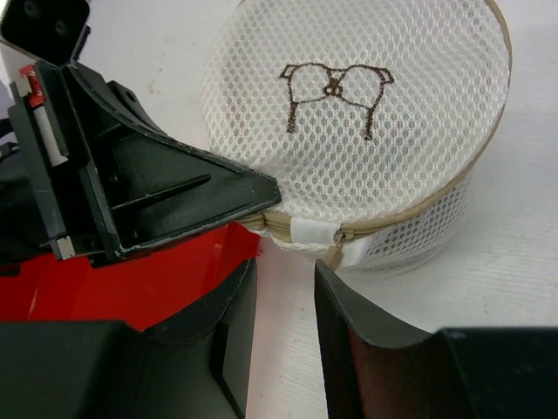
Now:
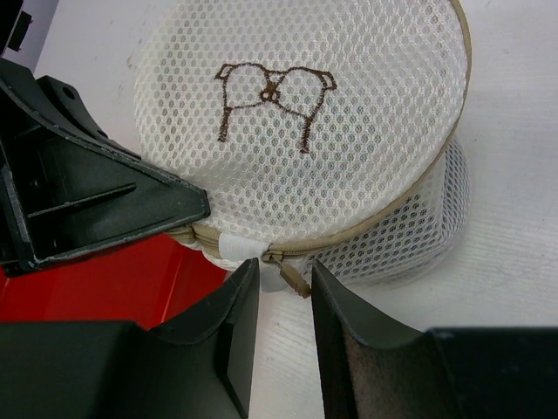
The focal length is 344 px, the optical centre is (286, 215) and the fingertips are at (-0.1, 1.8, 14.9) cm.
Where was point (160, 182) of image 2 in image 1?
[234, 172]
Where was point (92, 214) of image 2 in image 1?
[167, 205]
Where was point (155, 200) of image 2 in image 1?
[229, 189]
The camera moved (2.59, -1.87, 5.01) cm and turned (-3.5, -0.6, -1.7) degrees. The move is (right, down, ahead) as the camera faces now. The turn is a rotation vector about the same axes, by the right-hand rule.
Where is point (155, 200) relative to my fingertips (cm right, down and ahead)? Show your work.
Same point in image 1: (229, 189)
Lens distortion: small
Corrected for the turn = (229, 189) rotated by (3.5, 0.6, 1.7) degrees = (233, 166)
Parallax in x = 233 − 155 = 78 px
Pixels from centre = 233 − 286 = -53 px
Depth = (focal length × move right − pixels from centre × move ahead) ÷ parallax = (344 × 2.59 − (-53) × 5.01) ÷ 78 = (890.96 − (-265.53)) ÷ 78 = 1156.49 ÷ 78 = 14.8 cm
Right of the camera = (x − centre x) × depth ÷ focal length = (155 − 286) × 14.8 ÷ 344 = -5.6 cm
Down from the camera = (y − centre y) × depth ÷ focal length = (200 − 215) × 14.8 ÷ 344 = -0.6 cm
Offset = (right, down, depth) − fingertips = (-5.6, -0.6, 14.8) − (-0.1, 1.8, 14.9) = (-5.5, -2.4, -0.1) cm
Between the fingers? no
